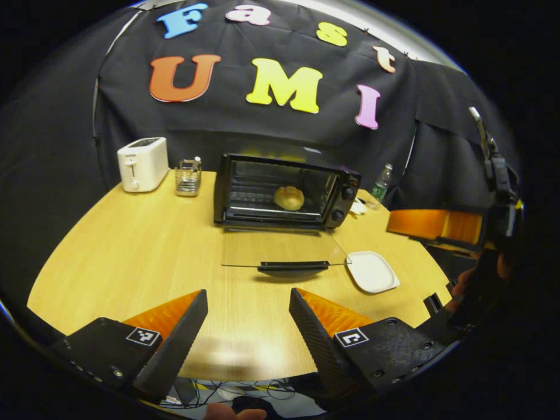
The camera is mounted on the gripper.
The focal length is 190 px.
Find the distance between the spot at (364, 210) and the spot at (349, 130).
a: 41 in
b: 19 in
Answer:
b
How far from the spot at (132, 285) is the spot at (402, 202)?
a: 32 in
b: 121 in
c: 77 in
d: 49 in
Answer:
d
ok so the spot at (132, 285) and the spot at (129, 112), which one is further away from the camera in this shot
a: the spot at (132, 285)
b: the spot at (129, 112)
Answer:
b
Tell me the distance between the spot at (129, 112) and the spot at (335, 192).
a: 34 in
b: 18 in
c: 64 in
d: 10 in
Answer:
a
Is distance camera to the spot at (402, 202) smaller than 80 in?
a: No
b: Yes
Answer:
b
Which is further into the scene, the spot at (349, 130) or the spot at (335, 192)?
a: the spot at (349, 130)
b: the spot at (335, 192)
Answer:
a
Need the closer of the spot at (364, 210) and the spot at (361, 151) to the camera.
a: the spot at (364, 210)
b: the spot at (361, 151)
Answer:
a
